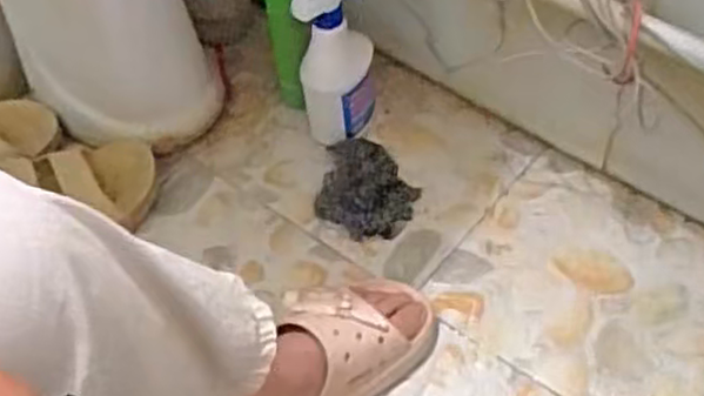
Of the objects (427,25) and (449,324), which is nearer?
(449,324)

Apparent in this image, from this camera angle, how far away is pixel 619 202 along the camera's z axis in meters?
0.86

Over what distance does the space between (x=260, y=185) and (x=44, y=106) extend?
0.25 meters

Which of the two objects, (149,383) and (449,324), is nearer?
(149,383)

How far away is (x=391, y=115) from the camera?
0.96 m

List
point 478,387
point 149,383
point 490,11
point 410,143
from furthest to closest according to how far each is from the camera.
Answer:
point 410,143
point 490,11
point 478,387
point 149,383

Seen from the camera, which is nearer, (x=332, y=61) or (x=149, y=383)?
(x=149, y=383)

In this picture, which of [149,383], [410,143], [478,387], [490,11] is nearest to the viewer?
[149,383]

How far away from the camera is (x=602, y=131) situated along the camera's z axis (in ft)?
2.78

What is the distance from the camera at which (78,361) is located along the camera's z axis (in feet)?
1.25

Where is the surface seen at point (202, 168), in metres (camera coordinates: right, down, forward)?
(-0.157, -0.032, 0.923)

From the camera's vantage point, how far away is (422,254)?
84.0cm

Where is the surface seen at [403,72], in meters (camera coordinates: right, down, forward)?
(0.063, -0.149, 0.979)

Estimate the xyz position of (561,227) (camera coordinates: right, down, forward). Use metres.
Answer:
(0.220, 0.031, 0.844)

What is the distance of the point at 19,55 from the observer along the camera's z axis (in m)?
0.91

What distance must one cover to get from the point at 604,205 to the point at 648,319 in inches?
5.60

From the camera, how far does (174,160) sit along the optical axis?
0.93 meters

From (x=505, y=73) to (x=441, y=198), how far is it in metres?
0.15

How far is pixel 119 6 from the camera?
0.83 metres

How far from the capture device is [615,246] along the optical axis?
0.83 metres

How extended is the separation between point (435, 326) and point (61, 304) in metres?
0.45

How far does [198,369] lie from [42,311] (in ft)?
0.48

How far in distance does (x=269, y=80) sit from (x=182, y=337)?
57.3 centimetres
